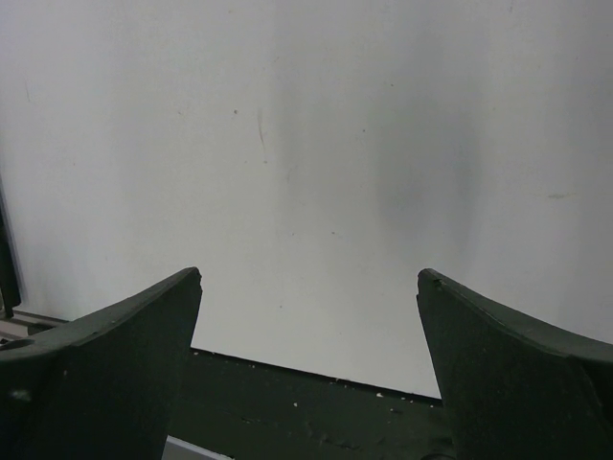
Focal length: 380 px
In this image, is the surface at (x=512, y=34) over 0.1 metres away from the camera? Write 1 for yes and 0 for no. 1
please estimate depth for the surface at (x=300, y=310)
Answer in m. Maybe 0.349 metres.
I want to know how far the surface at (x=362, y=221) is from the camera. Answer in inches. The depth is 12.1 inches.
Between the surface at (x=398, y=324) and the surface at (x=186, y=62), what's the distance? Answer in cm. It's about 31.2 centimetres.
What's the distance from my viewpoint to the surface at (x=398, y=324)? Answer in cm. Its depth is about 30.8 centimetres.
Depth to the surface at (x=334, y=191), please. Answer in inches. Depth: 12.4 inches.
